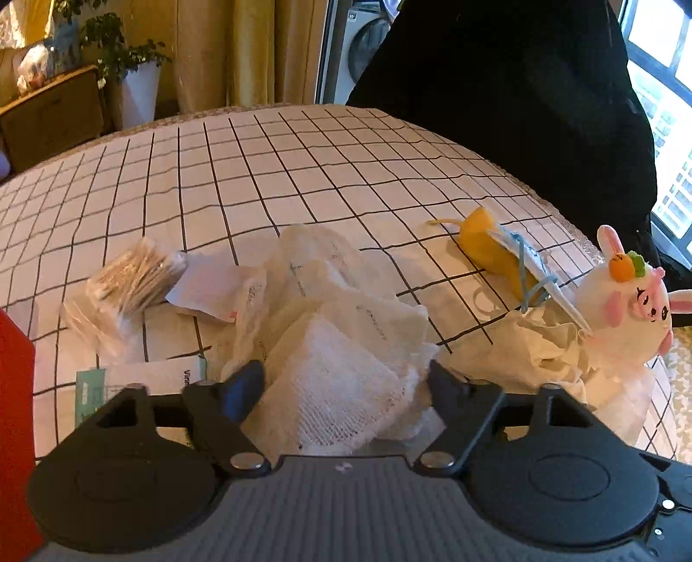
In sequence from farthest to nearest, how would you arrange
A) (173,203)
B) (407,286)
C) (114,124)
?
(114,124)
(173,203)
(407,286)

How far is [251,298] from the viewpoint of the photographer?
0.182 metres

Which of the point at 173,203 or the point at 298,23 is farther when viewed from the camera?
the point at 298,23

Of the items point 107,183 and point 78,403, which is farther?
point 107,183

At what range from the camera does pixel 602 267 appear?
207mm

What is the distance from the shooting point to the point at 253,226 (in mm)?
264

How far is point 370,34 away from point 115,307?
177.4cm

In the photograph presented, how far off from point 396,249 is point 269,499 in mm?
239

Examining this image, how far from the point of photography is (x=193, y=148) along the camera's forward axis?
34.5 cm

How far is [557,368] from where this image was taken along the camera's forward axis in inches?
7.21

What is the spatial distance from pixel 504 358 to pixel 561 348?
51 mm

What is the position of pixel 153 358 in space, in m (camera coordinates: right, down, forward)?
(-0.120, 0.044, 0.176)

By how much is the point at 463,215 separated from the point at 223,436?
12.53 inches

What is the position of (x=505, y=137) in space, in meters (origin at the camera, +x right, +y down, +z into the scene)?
(0.259, -0.241, 0.430)

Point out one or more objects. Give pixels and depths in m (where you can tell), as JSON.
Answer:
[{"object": "white plush bunny", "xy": [623, 311]}, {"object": "red box", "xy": [15, 432]}, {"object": "crumpled white gauze cloth", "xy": [337, 371]}, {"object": "tissue packet", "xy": [143, 381]}, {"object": "black draped cloth", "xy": [497, 108], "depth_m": 0.429}, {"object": "checked table", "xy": [259, 172], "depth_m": 0.319}]

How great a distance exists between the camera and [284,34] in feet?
3.610

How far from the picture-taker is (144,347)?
18.0cm

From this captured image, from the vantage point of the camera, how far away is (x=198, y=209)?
10.68 inches
